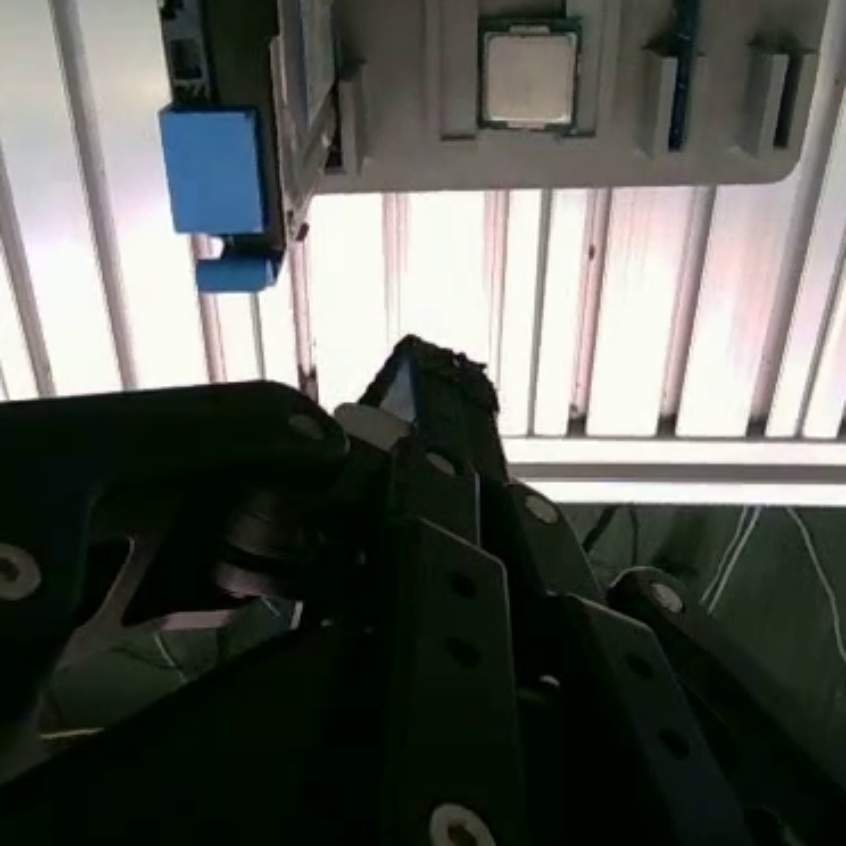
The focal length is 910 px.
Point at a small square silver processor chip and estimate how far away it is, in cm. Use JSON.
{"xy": [528, 62], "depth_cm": 31.1}
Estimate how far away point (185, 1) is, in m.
0.181
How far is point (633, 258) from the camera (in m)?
0.366
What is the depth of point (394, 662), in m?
0.079
